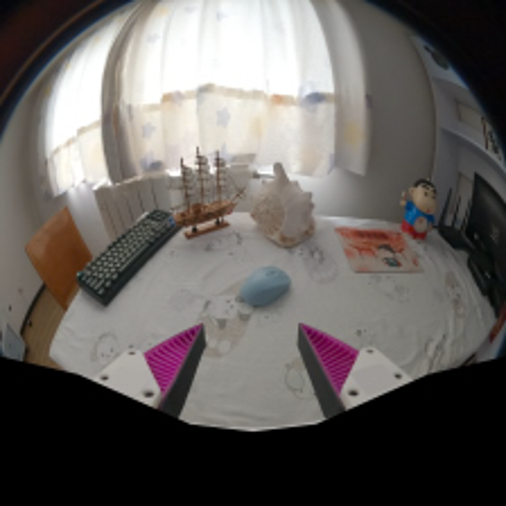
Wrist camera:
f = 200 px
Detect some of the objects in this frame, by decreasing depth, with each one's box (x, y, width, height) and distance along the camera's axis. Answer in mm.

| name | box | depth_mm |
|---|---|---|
| wooden sailing ship model | [172, 147, 74, 92] | 494 |
| red magazine | [334, 228, 88, 45] | 472 |
| white conch shell | [251, 163, 63, 83] | 466 |
| black keyboard | [77, 210, 104, 95] | 350 |
| blue computer mouse | [239, 267, 52, 40] | 342 |

